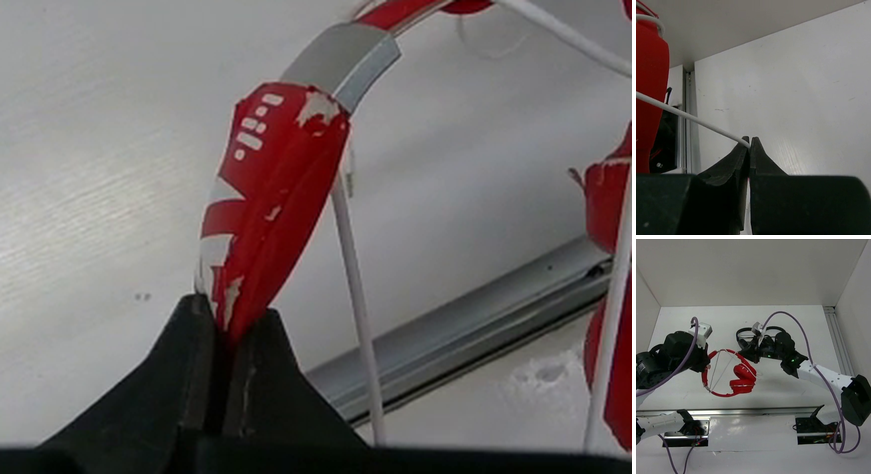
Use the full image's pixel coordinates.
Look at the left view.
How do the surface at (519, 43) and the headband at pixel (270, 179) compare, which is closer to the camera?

Going with the headband at pixel (270, 179).

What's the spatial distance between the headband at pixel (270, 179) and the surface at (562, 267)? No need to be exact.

Best guess: 40 cm.

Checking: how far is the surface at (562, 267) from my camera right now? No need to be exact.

50 cm or so.

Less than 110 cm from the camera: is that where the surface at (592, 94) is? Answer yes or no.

Yes.

